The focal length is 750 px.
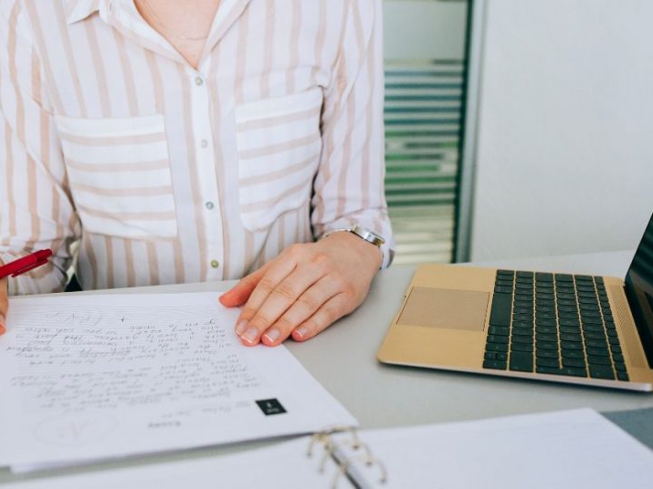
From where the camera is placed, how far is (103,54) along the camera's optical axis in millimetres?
1044

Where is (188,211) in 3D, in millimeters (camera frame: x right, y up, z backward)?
(-203, 49, -1099)

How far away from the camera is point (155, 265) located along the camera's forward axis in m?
1.12

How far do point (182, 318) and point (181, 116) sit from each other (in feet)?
1.30

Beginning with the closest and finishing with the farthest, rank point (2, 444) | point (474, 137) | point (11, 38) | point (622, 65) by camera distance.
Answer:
point (2, 444)
point (11, 38)
point (622, 65)
point (474, 137)

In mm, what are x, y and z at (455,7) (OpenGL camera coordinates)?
(376, 695, -2239)

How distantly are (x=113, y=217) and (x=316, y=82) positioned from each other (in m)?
0.36

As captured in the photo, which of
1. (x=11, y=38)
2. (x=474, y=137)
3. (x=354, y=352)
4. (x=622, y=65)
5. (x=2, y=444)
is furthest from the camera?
(x=474, y=137)

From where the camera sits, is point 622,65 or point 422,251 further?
point 422,251

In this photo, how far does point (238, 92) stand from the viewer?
1081 mm

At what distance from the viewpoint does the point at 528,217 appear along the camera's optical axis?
2.21m

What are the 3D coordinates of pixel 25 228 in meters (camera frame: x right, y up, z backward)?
(-0.42, 0.02, -1.03)

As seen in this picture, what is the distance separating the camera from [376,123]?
1.18 meters

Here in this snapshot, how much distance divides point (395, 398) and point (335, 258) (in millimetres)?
248

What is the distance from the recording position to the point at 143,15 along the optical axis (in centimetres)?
107

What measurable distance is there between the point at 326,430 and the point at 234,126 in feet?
2.10

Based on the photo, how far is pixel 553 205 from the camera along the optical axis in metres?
2.14

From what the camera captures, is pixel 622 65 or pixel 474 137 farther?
pixel 474 137

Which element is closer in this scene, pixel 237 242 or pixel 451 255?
pixel 237 242

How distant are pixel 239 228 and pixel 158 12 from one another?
34cm

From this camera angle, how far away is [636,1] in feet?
6.01

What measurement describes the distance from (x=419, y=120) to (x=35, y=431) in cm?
193

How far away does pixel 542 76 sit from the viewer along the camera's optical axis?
2113 millimetres
